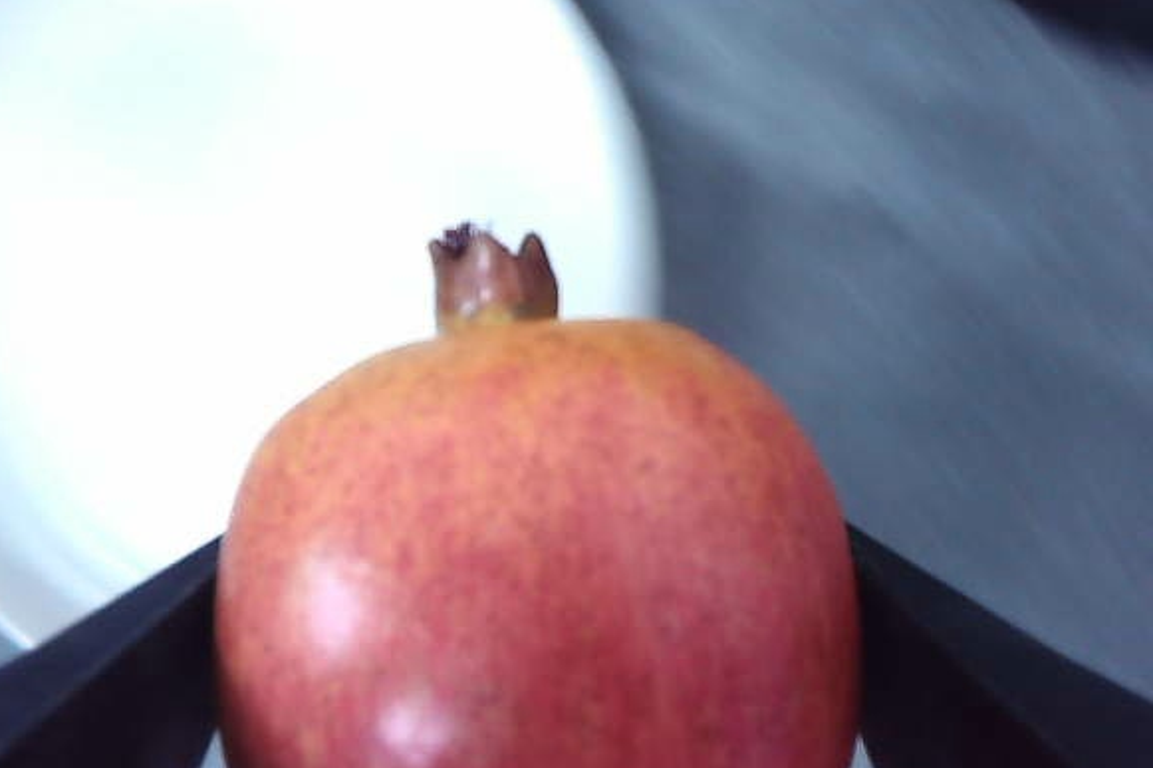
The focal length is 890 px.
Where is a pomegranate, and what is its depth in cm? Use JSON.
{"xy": [538, 568], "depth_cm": 7.9}
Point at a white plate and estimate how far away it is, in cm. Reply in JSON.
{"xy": [197, 104], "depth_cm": 23.5}
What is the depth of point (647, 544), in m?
0.081
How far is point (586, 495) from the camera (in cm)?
8.2
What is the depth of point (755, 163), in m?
0.209
